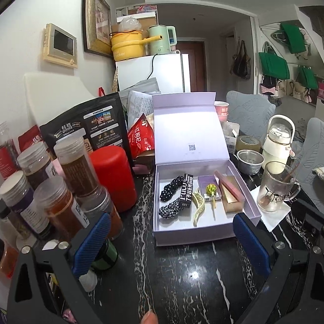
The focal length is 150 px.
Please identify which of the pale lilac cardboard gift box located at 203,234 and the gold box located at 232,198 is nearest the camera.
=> pale lilac cardboard gift box
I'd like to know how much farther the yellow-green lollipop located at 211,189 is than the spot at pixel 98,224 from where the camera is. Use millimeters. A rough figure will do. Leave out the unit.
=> 266
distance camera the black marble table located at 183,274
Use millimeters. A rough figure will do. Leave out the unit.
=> 226
